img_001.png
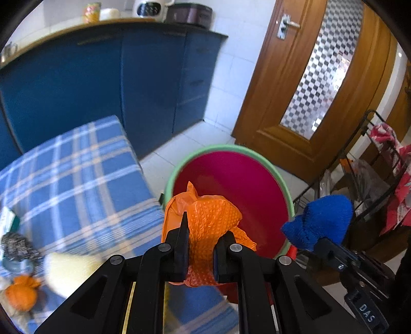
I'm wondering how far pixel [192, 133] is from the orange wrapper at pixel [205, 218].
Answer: About 1189 millimeters
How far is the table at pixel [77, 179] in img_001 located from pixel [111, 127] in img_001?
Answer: About 142 millimeters
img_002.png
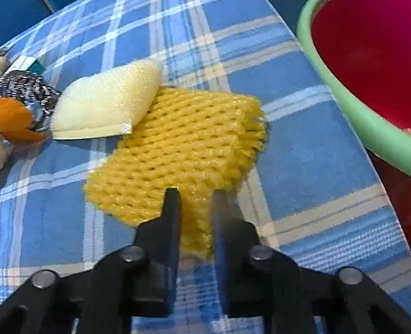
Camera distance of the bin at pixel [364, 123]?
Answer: About 149 millimeters
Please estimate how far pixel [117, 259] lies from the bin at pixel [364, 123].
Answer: About 146 millimeters
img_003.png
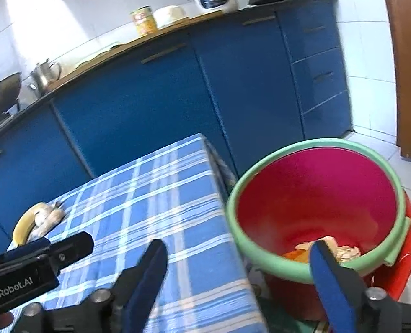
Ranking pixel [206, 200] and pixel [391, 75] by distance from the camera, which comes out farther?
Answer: Pixel [391, 75]
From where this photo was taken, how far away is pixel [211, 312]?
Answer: About 210 millimeters
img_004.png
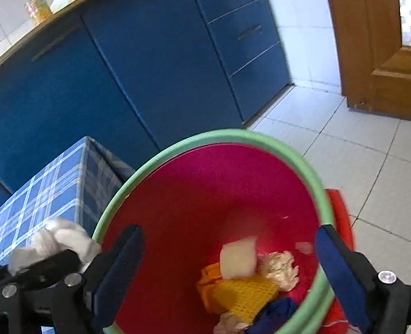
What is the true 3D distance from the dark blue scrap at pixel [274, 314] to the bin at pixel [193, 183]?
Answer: About 223 millimeters
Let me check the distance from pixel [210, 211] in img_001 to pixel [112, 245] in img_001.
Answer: About 131 millimeters
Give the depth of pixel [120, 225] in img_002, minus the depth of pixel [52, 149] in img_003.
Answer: -522 millimeters
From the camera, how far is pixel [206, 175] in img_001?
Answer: About 349 millimeters
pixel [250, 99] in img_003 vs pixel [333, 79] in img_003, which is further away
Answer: Pixel [333, 79] in img_003
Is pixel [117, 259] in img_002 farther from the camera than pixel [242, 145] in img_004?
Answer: Nope
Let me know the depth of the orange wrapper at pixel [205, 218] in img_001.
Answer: About 99 millimeters
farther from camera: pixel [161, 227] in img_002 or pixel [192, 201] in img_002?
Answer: Pixel [192, 201] in img_002
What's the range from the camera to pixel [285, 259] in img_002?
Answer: About 80 millimeters
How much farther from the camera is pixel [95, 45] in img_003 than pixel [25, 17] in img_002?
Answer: 579 millimeters
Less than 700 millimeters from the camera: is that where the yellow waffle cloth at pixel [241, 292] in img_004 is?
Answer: Yep
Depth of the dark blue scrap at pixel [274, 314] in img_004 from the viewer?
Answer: About 309 millimeters
